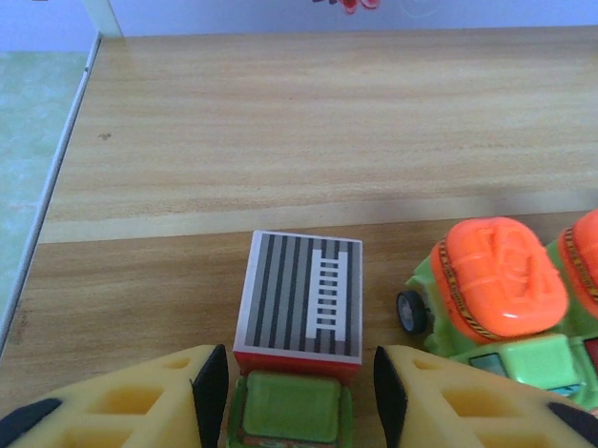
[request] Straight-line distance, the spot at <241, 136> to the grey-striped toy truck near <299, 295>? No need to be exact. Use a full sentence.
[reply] A string stretched from the spot at <241, 136> to the grey-striped toy truck near <299, 295> would measure 9 centimetres.
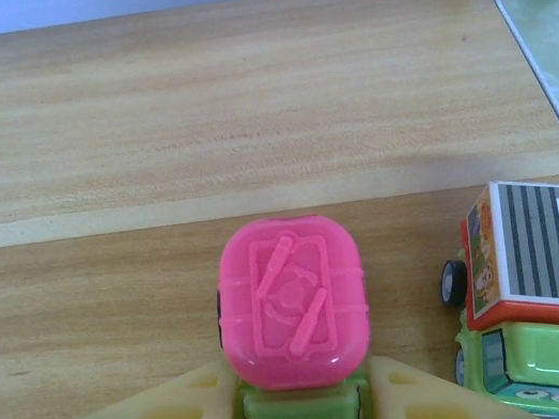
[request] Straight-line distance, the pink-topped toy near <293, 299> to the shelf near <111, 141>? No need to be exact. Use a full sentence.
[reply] A string stretched from the pink-topped toy near <293, 299> to the shelf near <111, 141> would measure 12 centimetres.
